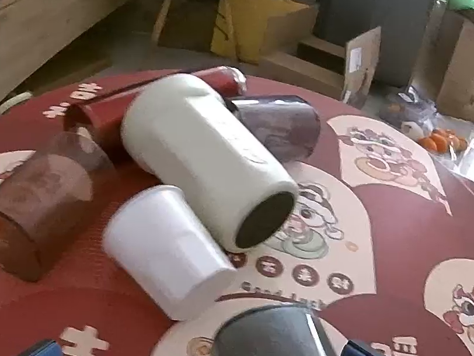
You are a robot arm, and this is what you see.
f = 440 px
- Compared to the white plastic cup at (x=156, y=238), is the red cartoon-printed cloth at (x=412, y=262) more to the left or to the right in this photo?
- right
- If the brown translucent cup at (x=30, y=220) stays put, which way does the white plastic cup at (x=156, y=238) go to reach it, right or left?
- left
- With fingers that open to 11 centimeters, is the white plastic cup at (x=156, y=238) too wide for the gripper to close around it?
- no
